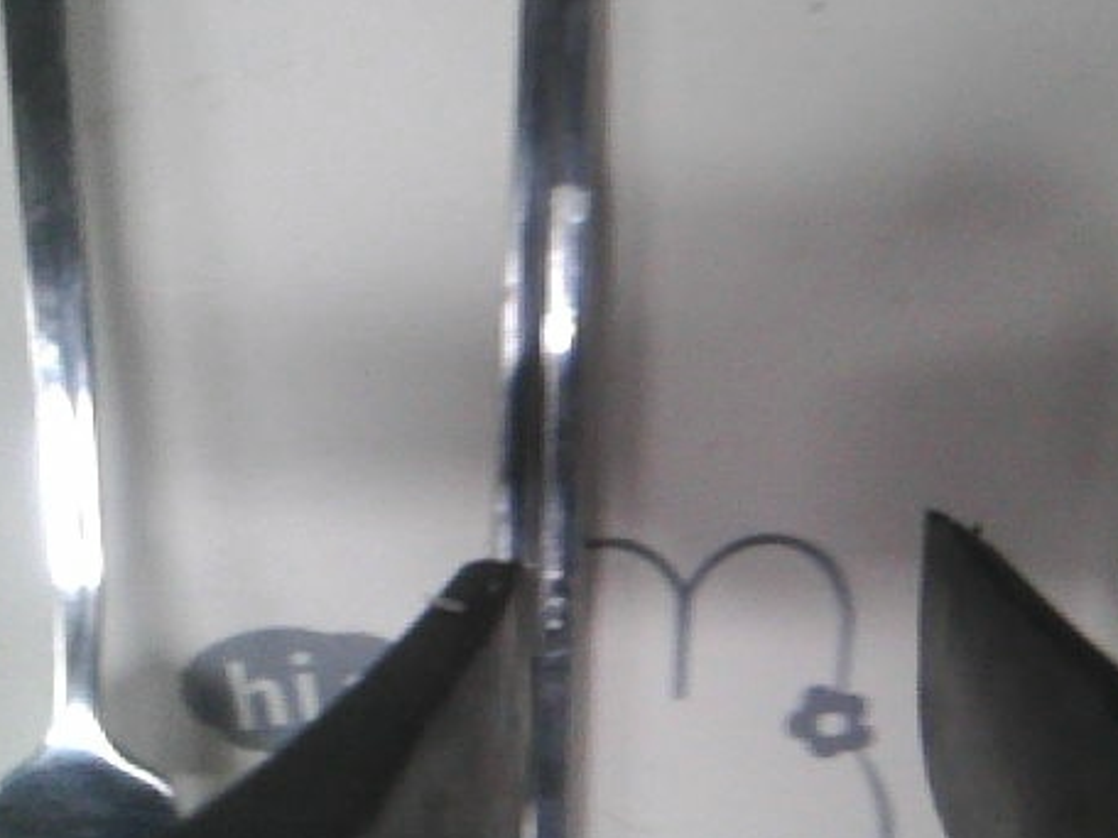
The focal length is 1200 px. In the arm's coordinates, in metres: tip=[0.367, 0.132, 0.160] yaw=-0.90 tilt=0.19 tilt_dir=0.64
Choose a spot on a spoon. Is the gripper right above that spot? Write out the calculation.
Spoon: pixel (77, 807)
Spot straight below the gripper: (735, 500)
Error right in the picture ~ -0.080 m
Error up in the picture ~ -0.031 m
Picture right, in the arm's axes = (cos(yaw), sin(yaw)) = (cos(-0.90), sin(-0.90)) = (0.622, -0.783)
Picture up, in the arm's axes = (-sin(yaw), cos(yaw)) = (0.783, 0.622)
Move = error right * picture right + error up * picture up = -0.080 * (0.622, -0.783) + (-0.031) * (0.783, 0.622) = (-0.074, 0.043) m
New position = tip + move = (0.367, 0.132) + (-0.074, 0.043) = (0.293, 0.175) m
Length of the move = sqrt((-0.074)**2 + 0.043**2) = 0.086 m
Lined up (within 0.02 m)? 0.086 >= 0.02, so no
